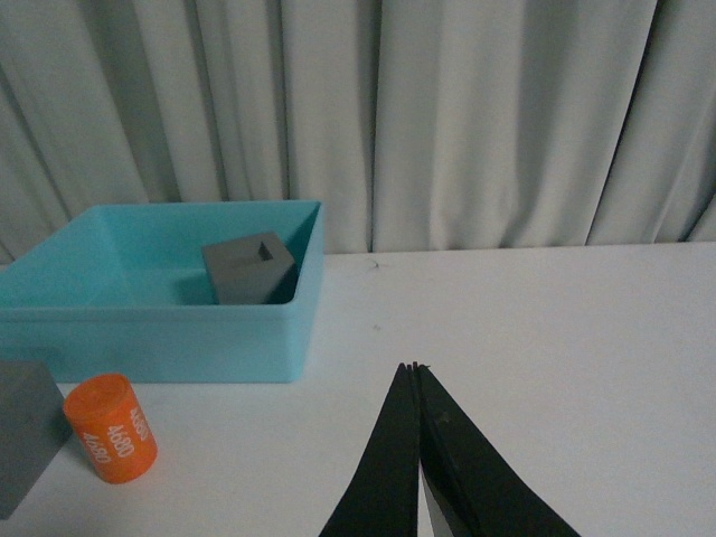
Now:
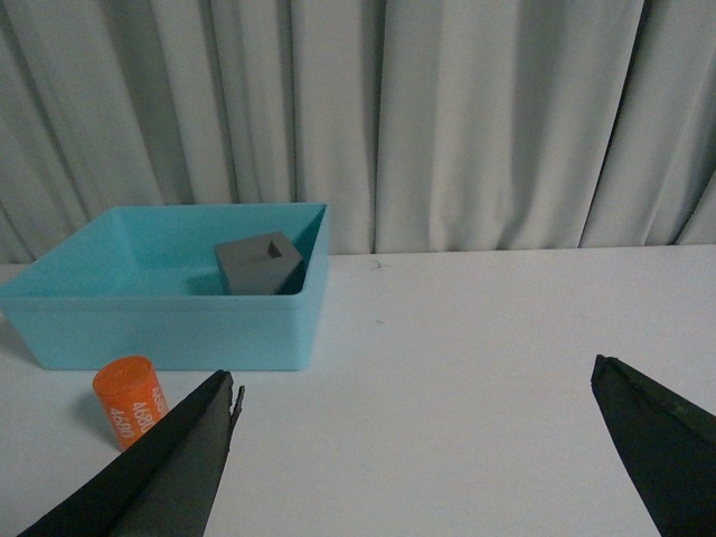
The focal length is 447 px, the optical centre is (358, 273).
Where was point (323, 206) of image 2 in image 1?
[317, 204]
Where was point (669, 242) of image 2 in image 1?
[681, 237]
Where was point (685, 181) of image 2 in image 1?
[699, 176]
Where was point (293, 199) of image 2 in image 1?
[286, 196]
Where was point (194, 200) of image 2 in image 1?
[180, 196]
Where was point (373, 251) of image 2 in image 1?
[370, 249]
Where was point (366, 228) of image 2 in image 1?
[363, 226]
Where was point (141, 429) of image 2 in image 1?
[118, 453]
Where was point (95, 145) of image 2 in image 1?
[73, 140]
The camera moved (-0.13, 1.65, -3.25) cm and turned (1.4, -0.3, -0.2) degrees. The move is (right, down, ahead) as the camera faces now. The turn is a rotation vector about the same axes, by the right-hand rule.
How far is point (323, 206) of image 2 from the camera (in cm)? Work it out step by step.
Same point in image 1: (317, 204)
Lens distortion: small
With the camera's turn undone = (317, 204) rotated by (-1.4, 0.3, 0.2) degrees = (320, 215)
Shift in y = 215 - 206 = 9 px, too small to triangulate
Depth ~ 61.8 cm
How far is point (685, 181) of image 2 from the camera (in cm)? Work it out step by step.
Same point in image 1: (699, 176)
Lens distortion: small
With the camera's turn undone = (699, 176) rotated by (-1.4, 0.3, 0.2) degrees = (701, 188)
Shift in x = 701 - 685 = 16 px
Pixels from centre = 701 - 358 = 343 px
Depth = (focal length * move right - pixels from centre * move ahead) / shift = (447 * (-0.13) - 343 * (-3.25)) / 16 = (-58.11 - (-1114.75)) / 16 = 1056.64 / 16 = 66.0 cm
